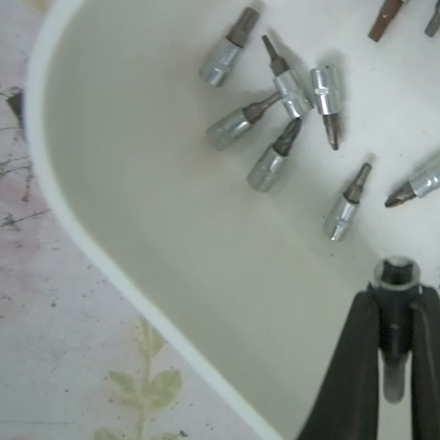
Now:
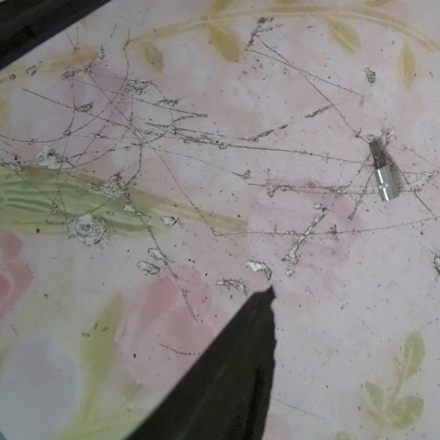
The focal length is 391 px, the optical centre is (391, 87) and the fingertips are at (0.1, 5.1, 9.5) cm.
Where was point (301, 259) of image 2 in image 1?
out of view
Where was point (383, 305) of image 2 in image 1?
[101, 287]
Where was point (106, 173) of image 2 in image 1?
out of view
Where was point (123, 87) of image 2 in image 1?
out of view
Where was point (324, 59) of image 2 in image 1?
out of view
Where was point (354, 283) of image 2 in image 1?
[58, 274]
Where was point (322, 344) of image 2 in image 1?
[44, 350]
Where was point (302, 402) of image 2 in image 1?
[43, 415]
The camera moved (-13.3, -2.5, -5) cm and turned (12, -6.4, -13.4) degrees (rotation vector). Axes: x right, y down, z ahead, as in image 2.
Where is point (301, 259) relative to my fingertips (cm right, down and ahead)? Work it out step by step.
Match in image 1: out of view, so can't triangulate
Depth ~ 23.6 cm
Right of the camera ~ -5.5 cm
Down from the camera ~ 9.7 cm
Offset = (right, down, depth) - fingertips = (-5.5, 9.7, 23.6) - (0.1, 5.1, 9.5) = (-5.6, 4.6, 14.1) cm
If I closed now, would that point be between the fingertips? no
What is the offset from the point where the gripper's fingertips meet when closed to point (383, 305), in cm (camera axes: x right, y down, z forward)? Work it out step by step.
Match in image 1: (101, 287)
Lens distortion: small
With the camera's turn undone = (101, 287) rotated by (-12, 6.4, 13.4) degrees = (88, 305)
Disparity in x = 88 - 383 = -295 px
Pixels from centre = 88 - 391 = -303 px
Depth = (focal length * move right - pixels from centre * move ahead) / disparity = (391 * (-13.3) - (-303) * (-5)) / (-295) = (-5200.3 - 1515) / (-295) = -6715.3 / (-295) = 22.8 cm
Right of the camera ~ -0.5 cm
Down from the camera ~ 11.9 cm
Offset = (right, down, depth) - fingertips = (-0.5, 11.9, 22.8) - (0.1, 5.1, 9.5) = (-0.6, 6.8, 13.3) cm
If I closed now, would that point be between the fingertips? no
